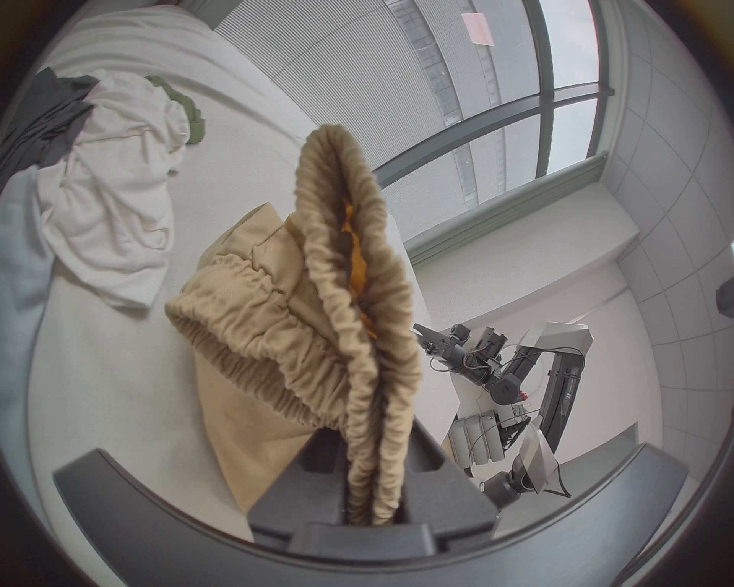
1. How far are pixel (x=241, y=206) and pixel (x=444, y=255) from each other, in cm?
199.8
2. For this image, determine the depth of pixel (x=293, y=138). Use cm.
47.4
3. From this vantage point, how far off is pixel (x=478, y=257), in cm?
180.7
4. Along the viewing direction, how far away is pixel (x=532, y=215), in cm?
158.5
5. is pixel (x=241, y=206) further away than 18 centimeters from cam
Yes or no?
Yes
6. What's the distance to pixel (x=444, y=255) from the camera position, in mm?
1957
